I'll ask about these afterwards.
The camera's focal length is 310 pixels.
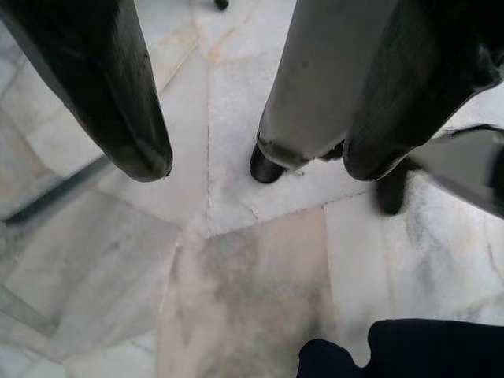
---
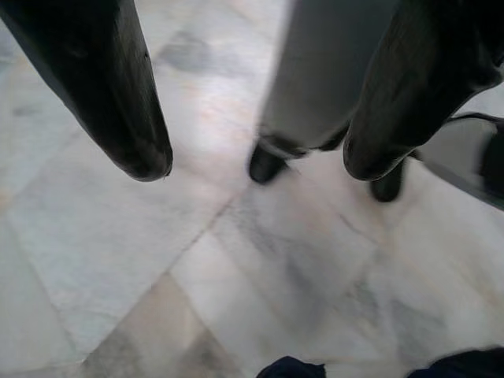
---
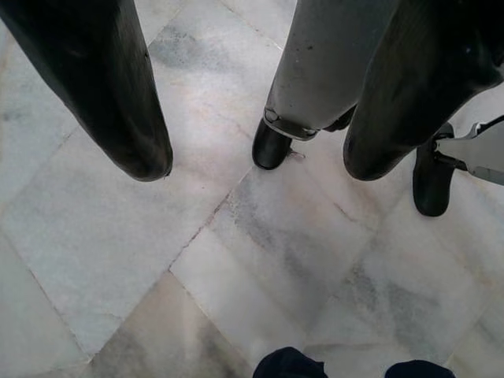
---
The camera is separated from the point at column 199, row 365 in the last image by 60 cm.
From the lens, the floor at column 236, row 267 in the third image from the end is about 59 cm away.
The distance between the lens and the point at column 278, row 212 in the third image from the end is 60 cm.
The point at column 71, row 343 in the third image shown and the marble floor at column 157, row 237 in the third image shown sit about 26 cm from each other.
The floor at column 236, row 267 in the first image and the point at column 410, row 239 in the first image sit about 35 cm from each other.
